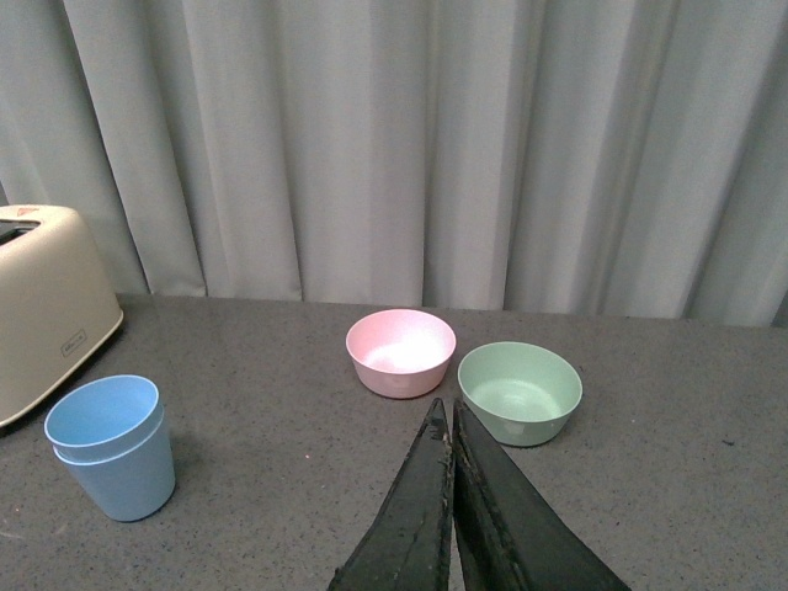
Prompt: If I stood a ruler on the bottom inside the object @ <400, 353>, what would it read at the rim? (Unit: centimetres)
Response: 4.4 cm

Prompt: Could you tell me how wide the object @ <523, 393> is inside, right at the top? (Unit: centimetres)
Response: 11.4 cm

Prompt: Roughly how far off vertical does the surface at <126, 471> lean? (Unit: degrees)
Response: 7°

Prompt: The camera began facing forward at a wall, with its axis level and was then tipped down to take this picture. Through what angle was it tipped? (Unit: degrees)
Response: 30°

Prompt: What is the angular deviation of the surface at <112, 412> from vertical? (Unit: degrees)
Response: 20°

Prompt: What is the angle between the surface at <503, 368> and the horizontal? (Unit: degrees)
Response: 74°

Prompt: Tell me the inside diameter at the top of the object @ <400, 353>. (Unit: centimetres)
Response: 11.4 cm

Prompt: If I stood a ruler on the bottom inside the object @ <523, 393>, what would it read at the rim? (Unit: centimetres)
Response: 4.6 cm

